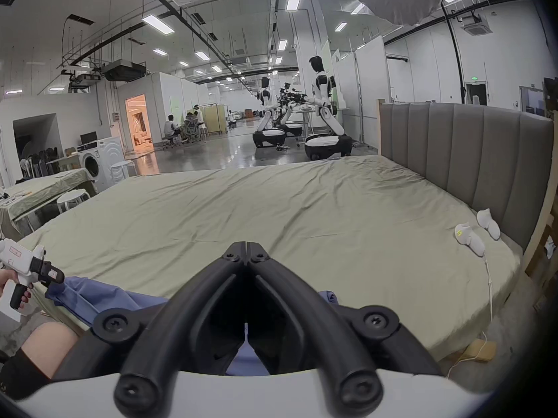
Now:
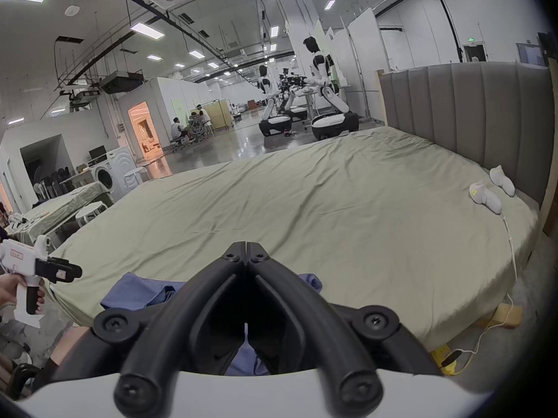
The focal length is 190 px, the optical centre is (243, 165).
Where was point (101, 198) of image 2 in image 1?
[85, 186]
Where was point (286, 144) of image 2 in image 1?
[277, 158]
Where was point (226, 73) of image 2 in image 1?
[228, 79]
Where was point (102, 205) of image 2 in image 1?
[85, 193]
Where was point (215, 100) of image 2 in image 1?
[213, 103]
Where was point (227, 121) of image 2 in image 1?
[221, 126]
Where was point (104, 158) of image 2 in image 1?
[94, 145]
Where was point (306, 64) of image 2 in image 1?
[308, 82]
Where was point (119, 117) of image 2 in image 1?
[116, 105]
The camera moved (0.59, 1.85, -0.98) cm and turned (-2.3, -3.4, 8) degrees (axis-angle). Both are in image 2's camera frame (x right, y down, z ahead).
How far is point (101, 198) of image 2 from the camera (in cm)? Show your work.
In image 1: (85, 186)
Lens distortion: too large to triangulate
Depth ≈ 185.2 cm
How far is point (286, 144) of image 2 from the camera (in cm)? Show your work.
In image 1: (277, 158)
Lens distortion: small
Corrected for the turn = (277, 158) rotated by (2.3, 3.4, -8) degrees = (287, 145)
Disparity in x = 287 − 286 = 1 px, too small to triangulate
Depth ≈ 329.6 cm
